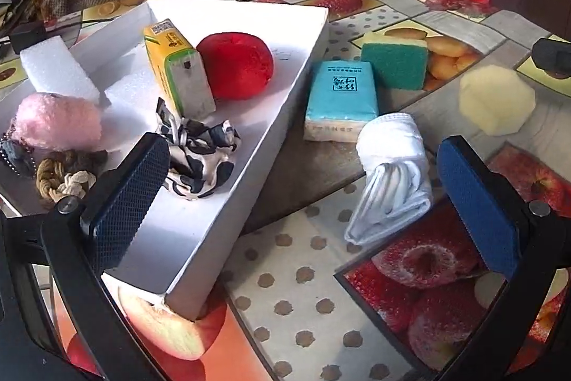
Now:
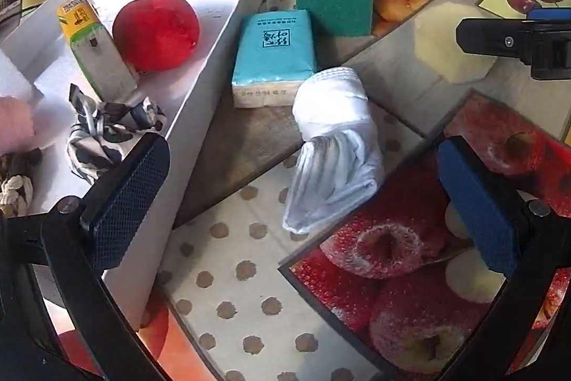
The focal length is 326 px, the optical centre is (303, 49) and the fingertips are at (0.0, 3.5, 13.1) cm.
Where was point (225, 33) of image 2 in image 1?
[301, 74]
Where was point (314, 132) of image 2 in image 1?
[378, 162]
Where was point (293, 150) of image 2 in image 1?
[353, 179]
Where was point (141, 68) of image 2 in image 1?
[216, 95]
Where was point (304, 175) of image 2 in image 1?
[372, 194]
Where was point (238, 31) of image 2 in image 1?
[310, 74]
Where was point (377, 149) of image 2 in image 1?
[428, 180]
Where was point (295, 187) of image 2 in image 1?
[362, 203]
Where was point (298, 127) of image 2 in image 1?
[359, 160]
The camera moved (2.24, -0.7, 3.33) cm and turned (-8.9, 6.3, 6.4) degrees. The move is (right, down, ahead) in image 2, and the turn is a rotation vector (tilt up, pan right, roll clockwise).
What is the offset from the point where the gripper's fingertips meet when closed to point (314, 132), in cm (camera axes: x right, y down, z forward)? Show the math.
In image 1: (378, 162)
Lens distortion: too large to triangulate
Estimated depth ≈ 15.6 cm
Right of the camera = (x − centre x) × depth ÷ focal length = (314 − 303) × 15.6 ÷ 326 = 0.5 cm
Down from the camera = (y − centre y) × depth ÷ focal length = (132 − 49) × 15.6 ÷ 326 = 4.0 cm
Offset = (right, down, depth) − fingertips = (0.5, 4.0, 15.6) − (0.0, 3.5, 13.1) = (0.5, 0.5, 2.5) cm
Would the fingertips close on that exact spot? no
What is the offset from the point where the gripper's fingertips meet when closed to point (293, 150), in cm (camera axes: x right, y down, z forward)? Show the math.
In image 1: (353, 179)
Lens distortion: too large to triangulate
Estimated depth ≈ 17.5 cm
Right of the camera ≈ -0.5 cm
Down from the camera ≈ 5.6 cm
Offset = (right, down, depth) − fingertips = (-0.5, 5.6, 17.5) − (0.0, 3.5, 13.1) = (-0.5, 2.1, 4.4) cm
Would the fingertips close on that exact spot? no
